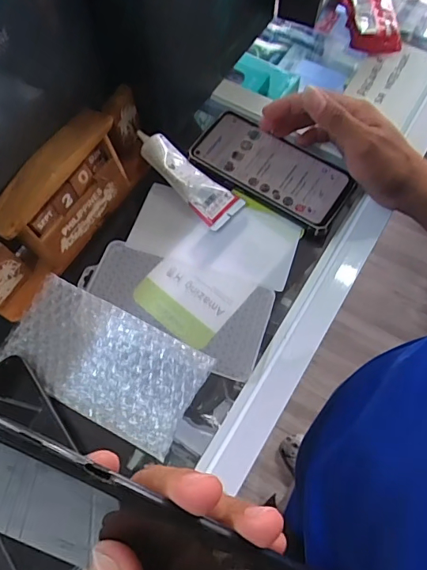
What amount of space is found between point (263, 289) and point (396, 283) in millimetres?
1201

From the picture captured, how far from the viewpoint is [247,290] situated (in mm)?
407

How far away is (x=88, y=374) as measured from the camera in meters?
0.378

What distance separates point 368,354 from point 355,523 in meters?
1.183

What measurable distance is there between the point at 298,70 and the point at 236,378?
694mm

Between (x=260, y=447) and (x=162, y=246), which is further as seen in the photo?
(x=162, y=246)

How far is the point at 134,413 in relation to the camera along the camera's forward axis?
36.3 centimetres

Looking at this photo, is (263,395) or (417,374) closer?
(417,374)

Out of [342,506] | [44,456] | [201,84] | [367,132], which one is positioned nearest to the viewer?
[44,456]

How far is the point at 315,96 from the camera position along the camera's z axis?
0.362 meters

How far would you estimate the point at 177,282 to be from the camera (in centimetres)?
41.5

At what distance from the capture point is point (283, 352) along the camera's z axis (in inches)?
15.03

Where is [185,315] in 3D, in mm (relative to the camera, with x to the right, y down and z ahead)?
(-26, 28, 405)

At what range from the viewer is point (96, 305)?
1.293 feet

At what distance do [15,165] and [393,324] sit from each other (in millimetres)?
1318

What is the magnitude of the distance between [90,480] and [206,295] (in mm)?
262

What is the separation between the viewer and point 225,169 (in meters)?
0.444

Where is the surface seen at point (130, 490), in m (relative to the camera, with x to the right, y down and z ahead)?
(-0.030, 0.074, 0.160)

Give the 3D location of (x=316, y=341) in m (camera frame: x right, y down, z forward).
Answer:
(0.090, 0.049, 0.386)

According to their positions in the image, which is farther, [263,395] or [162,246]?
[162,246]

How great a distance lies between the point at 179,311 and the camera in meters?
0.406

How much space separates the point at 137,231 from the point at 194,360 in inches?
5.58

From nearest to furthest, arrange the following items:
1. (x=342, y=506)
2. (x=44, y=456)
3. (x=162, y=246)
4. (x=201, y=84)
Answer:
(x=44, y=456)
(x=342, y=506)
(x=162, y=246)
(x=201, y=84)
